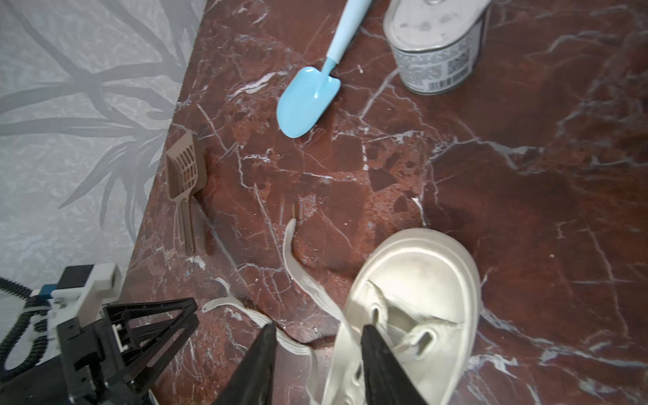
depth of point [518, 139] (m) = 0.188
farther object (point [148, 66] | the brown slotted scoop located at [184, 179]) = point [148, 66]
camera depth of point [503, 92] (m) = 0.197
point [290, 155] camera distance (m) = 0.306
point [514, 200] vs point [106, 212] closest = point [514, 200]
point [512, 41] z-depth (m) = 0.198
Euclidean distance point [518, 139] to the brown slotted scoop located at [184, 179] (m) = 0.447
